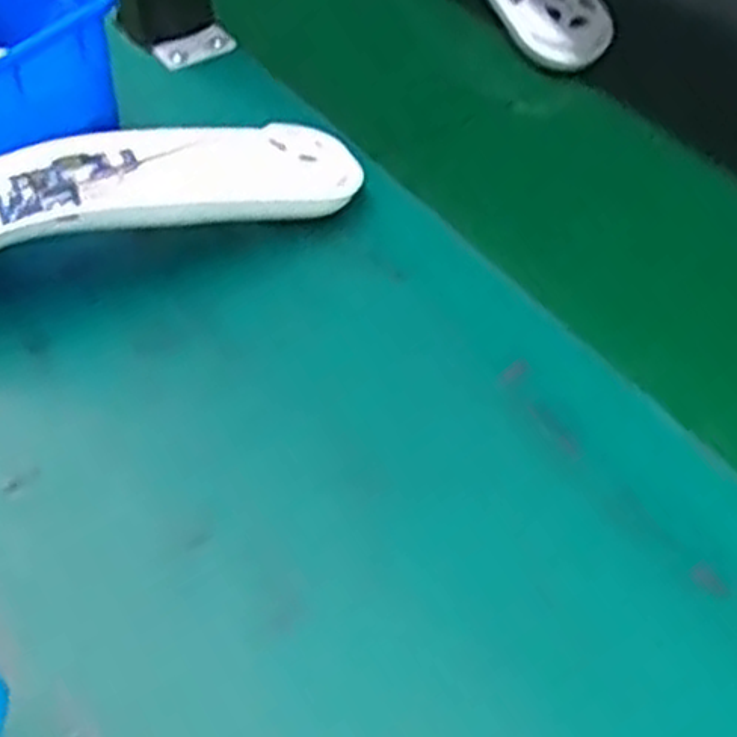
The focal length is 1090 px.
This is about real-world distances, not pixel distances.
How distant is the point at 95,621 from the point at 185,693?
4.1cm

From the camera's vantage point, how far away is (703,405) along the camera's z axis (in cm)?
53.8

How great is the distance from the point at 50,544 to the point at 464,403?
0.506 feet

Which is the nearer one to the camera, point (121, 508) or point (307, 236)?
point (121, 508)

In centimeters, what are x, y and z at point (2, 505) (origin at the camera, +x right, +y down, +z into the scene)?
(-12.9, 4.8, 38.3)

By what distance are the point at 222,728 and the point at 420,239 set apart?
8.75 inches

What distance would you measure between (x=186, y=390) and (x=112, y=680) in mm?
116

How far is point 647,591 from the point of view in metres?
0.353

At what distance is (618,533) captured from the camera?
36.6 cm

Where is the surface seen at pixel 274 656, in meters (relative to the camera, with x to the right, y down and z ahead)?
(-0.029, 0.089, 0.341)

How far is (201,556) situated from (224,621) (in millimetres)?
26

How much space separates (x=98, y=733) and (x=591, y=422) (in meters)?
0.196

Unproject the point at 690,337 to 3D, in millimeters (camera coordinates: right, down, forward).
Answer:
(158, -15, 533)

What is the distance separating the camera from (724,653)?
0.337 metres

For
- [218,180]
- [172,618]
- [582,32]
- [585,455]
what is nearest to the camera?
[172,618]

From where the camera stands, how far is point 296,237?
463mm

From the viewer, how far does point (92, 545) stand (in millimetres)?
370

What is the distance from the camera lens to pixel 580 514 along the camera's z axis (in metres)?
0.372

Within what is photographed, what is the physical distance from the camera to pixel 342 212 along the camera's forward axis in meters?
0.472

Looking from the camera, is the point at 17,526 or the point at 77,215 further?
the point at 77,215

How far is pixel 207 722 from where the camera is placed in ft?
1.073

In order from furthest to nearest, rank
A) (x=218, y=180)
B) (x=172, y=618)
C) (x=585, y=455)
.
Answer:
(x=218, y=180), (x=585, y=455), (x=172, y=618)

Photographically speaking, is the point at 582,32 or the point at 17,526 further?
the point at 582,32
